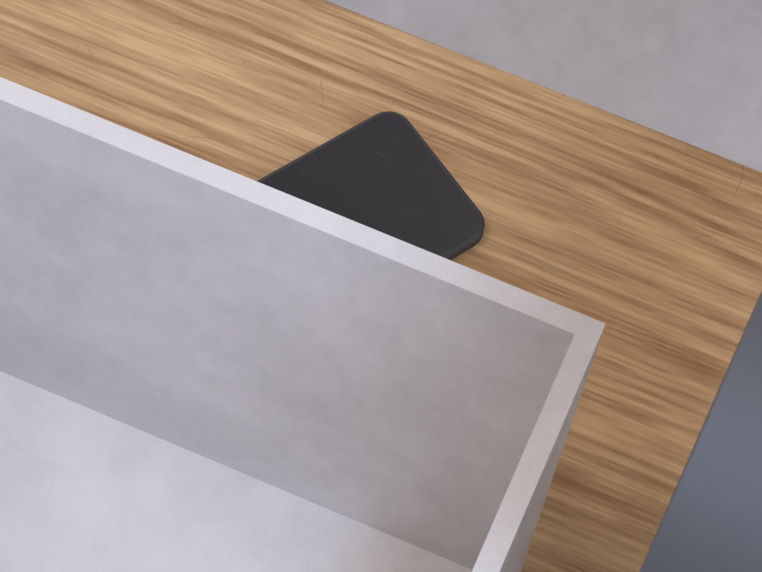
Work out how far the spot at pixel (81, 103) is from the camera's viewpoint. Answer in metres. Just the number. Answer: 1.153
How much distance separates the camera from the spot at pixel (588, 395), in metres? Just the number. Answer: 1.109
Distance of the spot at pixel (196, 357) from the lens, in metres? Just the number. Answer: 1.004
